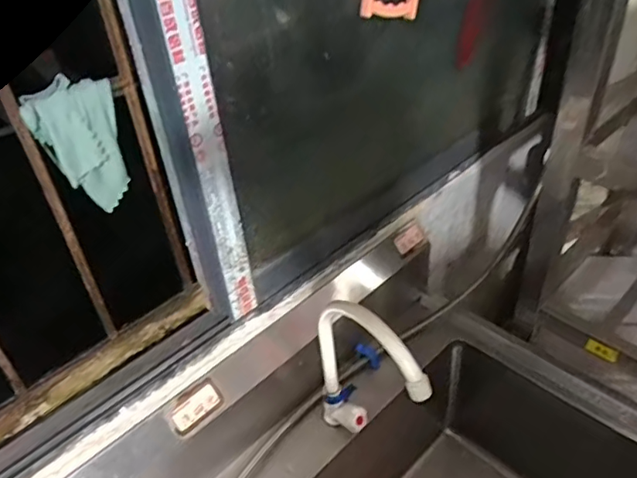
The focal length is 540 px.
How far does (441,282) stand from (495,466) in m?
0.38

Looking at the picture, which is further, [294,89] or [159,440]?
[294,89]

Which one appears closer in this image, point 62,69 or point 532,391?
point 62,69

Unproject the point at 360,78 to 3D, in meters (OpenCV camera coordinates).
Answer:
(0.070, -0.266, 0.891)

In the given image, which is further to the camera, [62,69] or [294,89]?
[294,89]

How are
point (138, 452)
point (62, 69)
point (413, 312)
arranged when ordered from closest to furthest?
1. point (62, 69)
2. point (138, 452)
3. point (413, 312)

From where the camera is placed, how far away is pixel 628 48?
95.9 cm

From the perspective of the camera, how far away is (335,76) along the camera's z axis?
87.6cm

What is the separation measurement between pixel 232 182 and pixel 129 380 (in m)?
0.30

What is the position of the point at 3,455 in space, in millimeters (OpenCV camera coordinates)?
(-386, 266, 657)

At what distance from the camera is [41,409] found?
0.71 metres

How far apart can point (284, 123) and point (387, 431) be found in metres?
0.51

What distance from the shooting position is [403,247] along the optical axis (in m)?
0.94

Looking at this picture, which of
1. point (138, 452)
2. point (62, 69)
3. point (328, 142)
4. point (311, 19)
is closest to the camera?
point (62, 69)

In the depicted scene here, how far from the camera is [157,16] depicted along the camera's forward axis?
0.52 meters

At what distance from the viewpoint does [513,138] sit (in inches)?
44.29

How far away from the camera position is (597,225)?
4.012 feet

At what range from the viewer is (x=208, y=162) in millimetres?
627

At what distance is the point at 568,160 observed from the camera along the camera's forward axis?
34.19 inches

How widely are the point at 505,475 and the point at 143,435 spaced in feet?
2.33

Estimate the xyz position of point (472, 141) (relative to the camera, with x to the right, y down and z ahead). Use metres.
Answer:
(0.303, -0.192, 1.053)

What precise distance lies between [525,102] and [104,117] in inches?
33.16

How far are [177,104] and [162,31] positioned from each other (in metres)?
0.08
